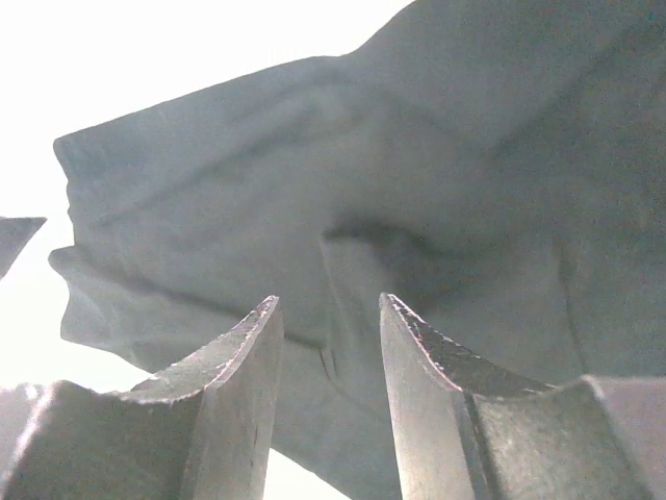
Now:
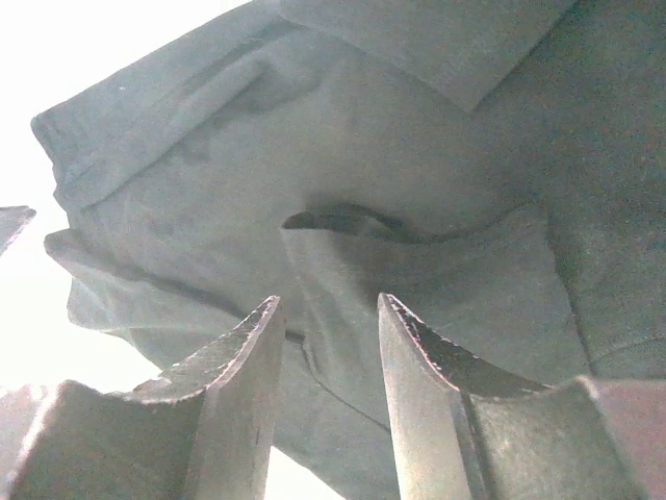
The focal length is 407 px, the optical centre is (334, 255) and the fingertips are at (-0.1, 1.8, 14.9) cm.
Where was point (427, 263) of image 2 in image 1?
[444, 273]
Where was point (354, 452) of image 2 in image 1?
[365, 455]
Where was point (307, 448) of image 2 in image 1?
[316, 453]
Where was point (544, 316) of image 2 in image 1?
[544, 320]
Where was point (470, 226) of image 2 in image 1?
[485, 243]
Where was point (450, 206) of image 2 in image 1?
[467, 227]
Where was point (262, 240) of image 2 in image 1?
[291, 254]
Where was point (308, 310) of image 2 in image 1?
[331, 318]
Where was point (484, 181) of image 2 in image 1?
[498, 207]
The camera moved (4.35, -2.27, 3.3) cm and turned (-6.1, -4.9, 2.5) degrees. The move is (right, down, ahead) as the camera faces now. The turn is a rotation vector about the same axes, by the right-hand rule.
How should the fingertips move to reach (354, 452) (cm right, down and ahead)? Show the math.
Match in image 1: (365, 455)
Lens distortion: small
With the camera's turn undone = (365, 455) rotated by (6.1, 4.9, -2.5) degrees = (406, 403)
Disparity in x = 406 − 354 = 52 px
Pixels from centre = 406 − 334 = 72 px
Depth = (focal length × move right − pixels from centre × move ahead) ÷ disparity = (407 × 4.35 − 72 × 3.3) ÷ 52 = (1770.45 − 237.6) ÷ 52 = 1532.85 ÷ 52 = 29.5 cm
Right of the camera = (x − centre x) × depth ÷ focal length = (354 − 334) × 29.5 ÷ 407 = 1.4 cm
Down from the camera = (y − centre y) × depth ÷ focal length = (452 − 255) × 29.5 ÷ 407 = 14.3 cm
From the fingertips = (right, down, depth) − fingertips = (1.4, 14.3, 29.5) − (-0.1, 1.8, 14.9) = (1.5, 12.5, 14.6) cm
Between the fingers? no
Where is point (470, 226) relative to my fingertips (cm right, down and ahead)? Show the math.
Match in image 1: (485, 243)
Lens distortion: small
With the camera's turn undone = (485, 243) rotated by (6.1, 4.9, -2.5) degrees = (526, 190)
Disparity in x = 526 − 470 = 56 px
Pixels from centre = 526 − 334 = 192 px
Depth = (focal length × move right − pixels from centre × move ahead) ÷ disparity = (407 × 4.35 − 192 × 3.3) ÷ 56 = (1770.45 − 633.6) ÷ 56 = 1136.85 ÷ 56 = 20.3 cm
Right of the camera = (x − centre x) × depth ÷ focal length = (470 − 334) × 20.3 ÷ 407 = 6.8 cm
Down from the camera = (y − centre y) × depth ÷ focal length = (226 − 255) × 20.3 ÷ 407 = -1.4 cm
From the fingertips = (right, down, depth) − fingertips = (6.8, -1.4, 20.3) − (-0.1, 1.8, 14.9) = (6.9, -3.2, 5.4) cm
Between the fingers? no
